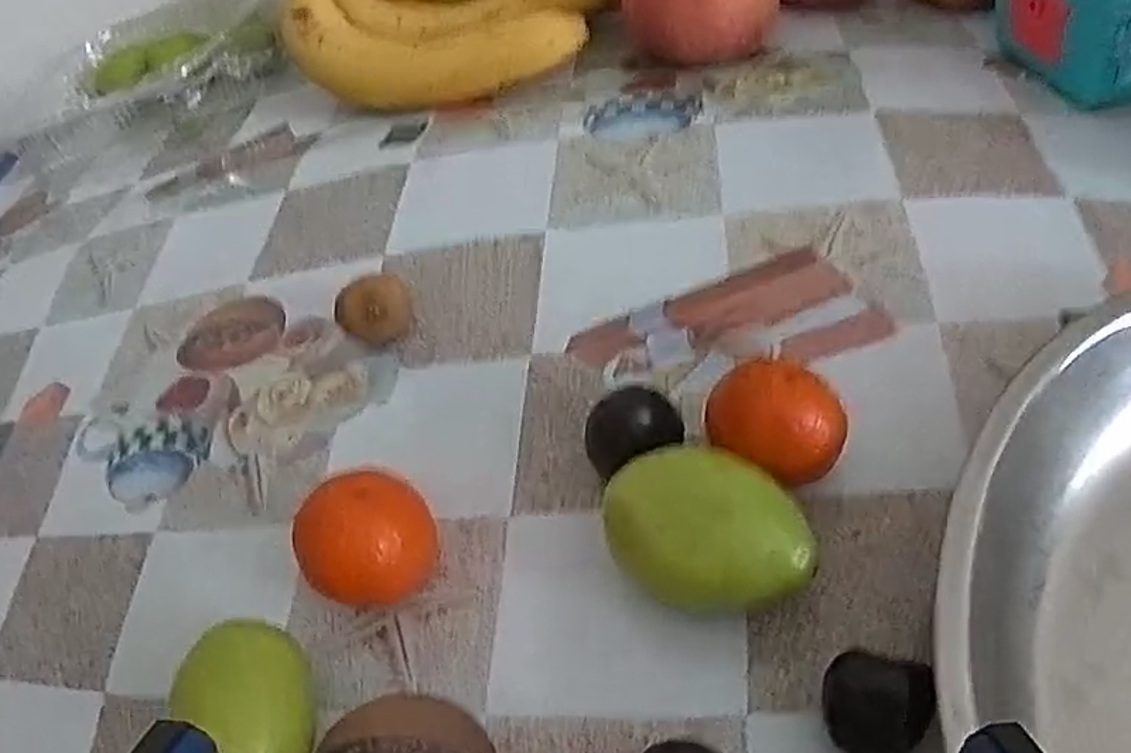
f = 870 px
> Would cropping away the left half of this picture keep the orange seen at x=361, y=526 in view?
no
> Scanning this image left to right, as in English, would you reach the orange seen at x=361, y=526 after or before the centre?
before
